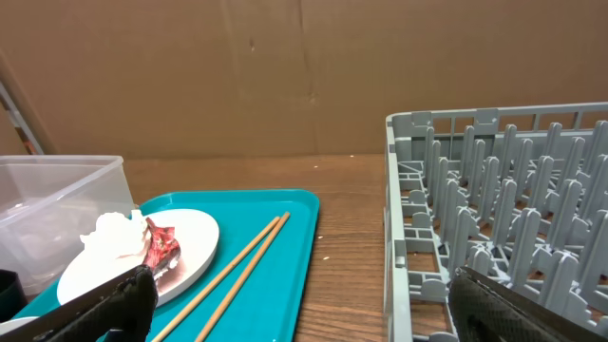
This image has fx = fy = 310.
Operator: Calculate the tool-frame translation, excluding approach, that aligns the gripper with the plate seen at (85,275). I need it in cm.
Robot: To center the plate seen at (85,275) on the tool axis, the gripper moves 27 centimeters to the left and 20 centimeters down.
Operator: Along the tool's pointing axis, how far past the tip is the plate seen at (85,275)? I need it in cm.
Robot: The approach-axis offset between the TCP and the plate seen at (85,275) is 21 centimeters.
